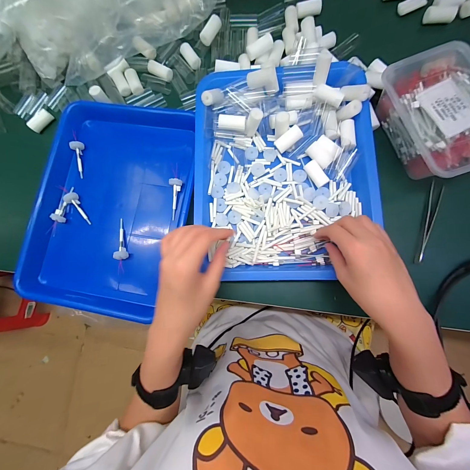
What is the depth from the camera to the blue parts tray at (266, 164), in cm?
32.5
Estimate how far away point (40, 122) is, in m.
0.39
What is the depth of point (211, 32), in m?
0.37
